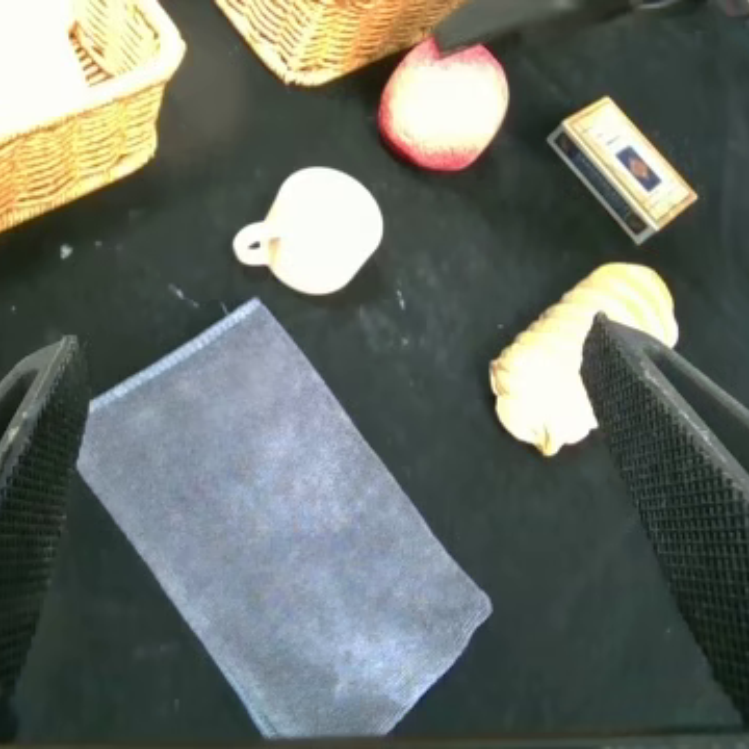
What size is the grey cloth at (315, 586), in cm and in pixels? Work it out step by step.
Actual size ≈ 17.8 cm
Edges: (150, 368), (407, 708)
Size in the image = √((407 − 150)² + (708 − 368)²) = 426 px
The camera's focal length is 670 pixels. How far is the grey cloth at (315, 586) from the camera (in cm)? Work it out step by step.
Depth = focal length × actual size ÷ size in the image = 670 × 17.8 ÷ 426 = 28.0 cm
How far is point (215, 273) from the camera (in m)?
0.335
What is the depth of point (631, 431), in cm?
11.0
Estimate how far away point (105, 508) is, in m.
0.275
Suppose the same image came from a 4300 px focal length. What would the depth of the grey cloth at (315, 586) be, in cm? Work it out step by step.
Depth = focal length × actual size ÷ size in the image = 4300 × 17.8 ÷ 426 = 179.7 cm
